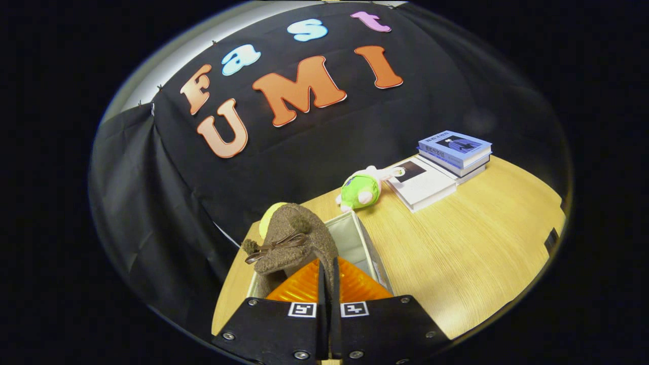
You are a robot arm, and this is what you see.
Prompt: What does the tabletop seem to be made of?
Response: It seems to be made of light-coloured wood.

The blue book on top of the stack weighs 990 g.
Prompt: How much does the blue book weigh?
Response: The blue book weighs 990 g.

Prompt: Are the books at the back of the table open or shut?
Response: shut

Prompt: Estimate the distance from the camera to the spot seen at <294, 238>. Tell me briefly.
Response: Somewhere near 0.152 m.

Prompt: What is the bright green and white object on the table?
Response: a plush toy

